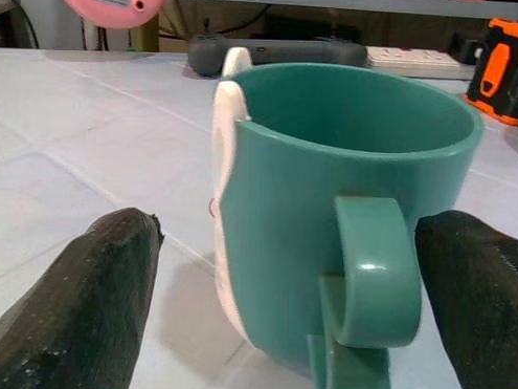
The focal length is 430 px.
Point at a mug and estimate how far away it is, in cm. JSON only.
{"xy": [336, 154], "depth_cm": 9.9}
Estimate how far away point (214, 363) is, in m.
0.160
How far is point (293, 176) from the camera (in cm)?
10.6
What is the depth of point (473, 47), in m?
0.515
